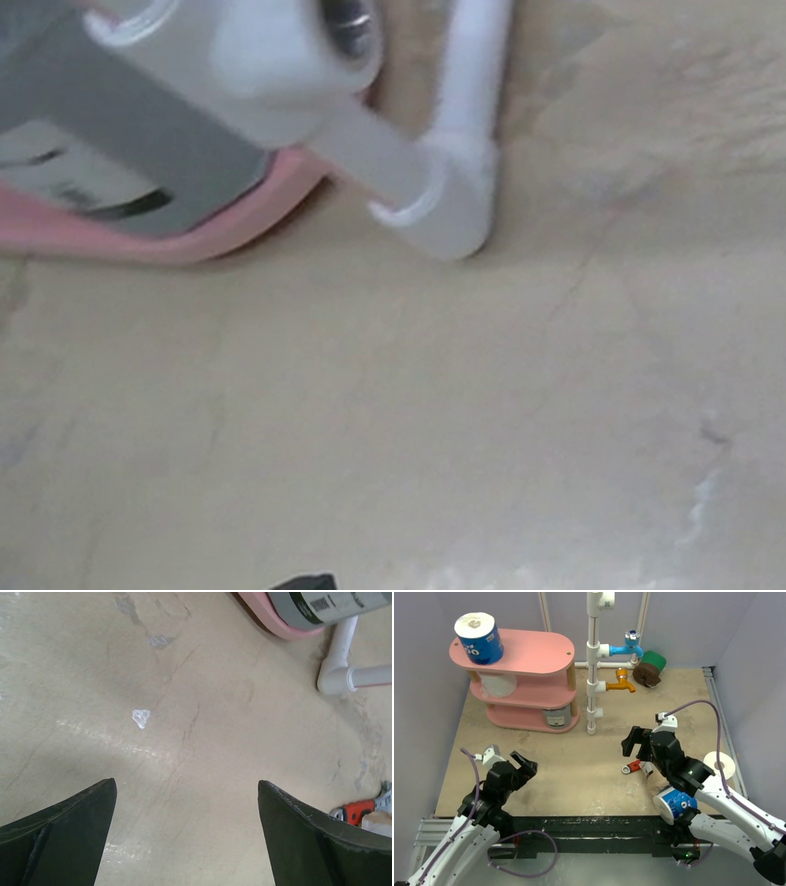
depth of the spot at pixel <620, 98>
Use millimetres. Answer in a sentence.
The spot at pixel <620, 98> lies at roughly 388 mm from the camera.
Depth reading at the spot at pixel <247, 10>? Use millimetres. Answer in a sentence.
The camera sees the spot at pixel <247, 10> at a depth of 262 mm.
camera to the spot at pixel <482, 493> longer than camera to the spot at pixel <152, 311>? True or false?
false
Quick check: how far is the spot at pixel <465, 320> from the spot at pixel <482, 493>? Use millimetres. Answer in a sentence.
The actual distance between the spot at pixel <465, 320> and the spot at pixel <482, 493> is close to 72 mm.
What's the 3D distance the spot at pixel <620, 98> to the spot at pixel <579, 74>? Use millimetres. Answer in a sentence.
As the crow flies, the spot at pixel <620, 98> to the spot at pixel <579, 74> is 23 mm.
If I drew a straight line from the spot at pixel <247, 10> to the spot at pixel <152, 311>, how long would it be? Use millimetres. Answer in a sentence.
The spot at pixel <152, 311> lies at a distance from the spot at pixel <247, 10> of about 254 mm.
